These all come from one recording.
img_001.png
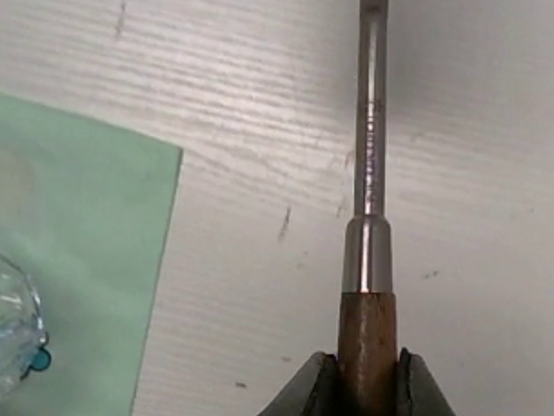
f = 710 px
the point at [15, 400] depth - 12.2 inches
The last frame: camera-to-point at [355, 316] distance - 5.2 inches
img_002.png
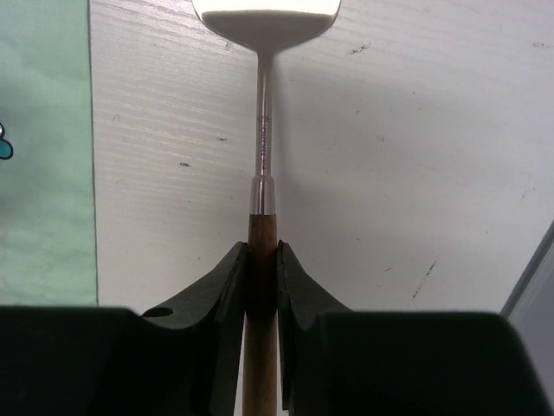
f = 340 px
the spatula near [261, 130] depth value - 5.8 inches
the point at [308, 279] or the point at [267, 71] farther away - the point at [267, 71]
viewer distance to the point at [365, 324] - 1.3 inches
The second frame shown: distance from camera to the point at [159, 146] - 6.1 inches
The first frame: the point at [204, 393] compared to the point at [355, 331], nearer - the point at [355, 331]
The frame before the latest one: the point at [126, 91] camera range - 12.0 inches
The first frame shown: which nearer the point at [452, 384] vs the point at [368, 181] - the point at [368, 181]
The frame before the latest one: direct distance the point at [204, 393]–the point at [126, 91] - 5.0 inches
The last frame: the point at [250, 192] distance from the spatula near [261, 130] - 1.3 inches
